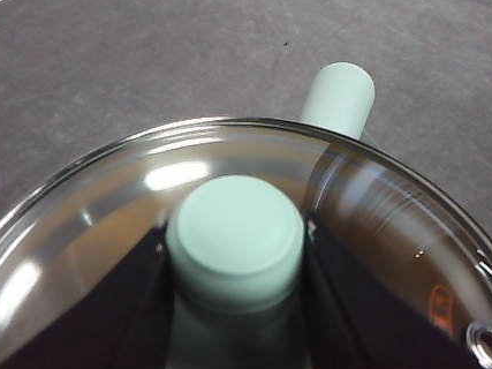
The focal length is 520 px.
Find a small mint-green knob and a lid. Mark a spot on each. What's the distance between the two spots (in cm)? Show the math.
Small mint-green knob: at (234, 233), depth: about 10.8 cm
Lid: at (52, 248), depth: about 16.0 cm
Offset across the image: about 5.8 cm
Depth offset = 16.0 - 10.8 = 5.2 cm
Straight-line distance = sqrt(offset across the image^2 + depth offset^2) = sqrt(5.8^2 + 5.2^2) = 7.8 cm
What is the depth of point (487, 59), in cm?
47.2
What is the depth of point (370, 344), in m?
0.07
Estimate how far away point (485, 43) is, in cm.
49.1
